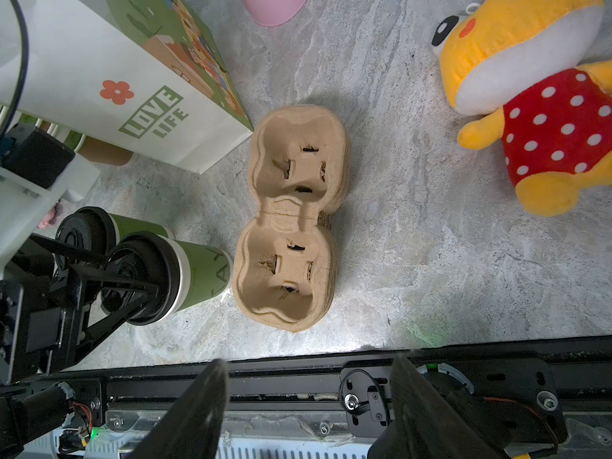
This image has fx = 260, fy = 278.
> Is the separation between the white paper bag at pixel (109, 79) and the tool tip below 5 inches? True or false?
False
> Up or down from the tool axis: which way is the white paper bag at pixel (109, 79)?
In the gripper's frame, the vertical direction toward the white paper bag at pixel (109, 79) is up.
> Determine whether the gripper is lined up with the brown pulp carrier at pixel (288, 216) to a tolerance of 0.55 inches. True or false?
False
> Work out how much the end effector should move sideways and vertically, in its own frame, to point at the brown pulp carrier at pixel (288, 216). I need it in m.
It's 0.016 meters to the left and 0.022 meters down in the gripper's frame.
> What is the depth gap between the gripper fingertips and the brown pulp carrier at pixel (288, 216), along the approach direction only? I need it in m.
Looks like 0.176 meters.
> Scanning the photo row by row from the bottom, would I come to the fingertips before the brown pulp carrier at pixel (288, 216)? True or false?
True.
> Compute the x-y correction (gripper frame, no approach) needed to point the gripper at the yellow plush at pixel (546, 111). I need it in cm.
To center the yellow plush at pixel (546, 111) on the tool axis, the gripper moves 19.8 centimeters to the right and 7.1 centimeters up.
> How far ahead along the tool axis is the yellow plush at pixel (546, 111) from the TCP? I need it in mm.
Roughly 164 millimeters ahead of the tips.
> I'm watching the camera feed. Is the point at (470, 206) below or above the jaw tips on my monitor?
In the picture, the point at (470, 206) is above the jaw tips.
